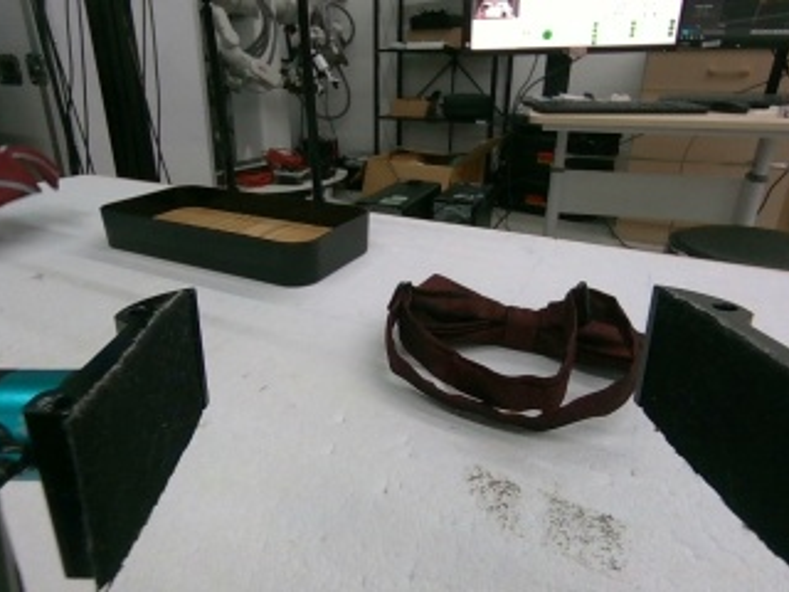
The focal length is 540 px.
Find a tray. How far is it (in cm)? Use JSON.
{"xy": [272, 240], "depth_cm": 33.6}
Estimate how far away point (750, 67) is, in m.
2.001
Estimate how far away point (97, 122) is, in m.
1.498
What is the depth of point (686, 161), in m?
2.188
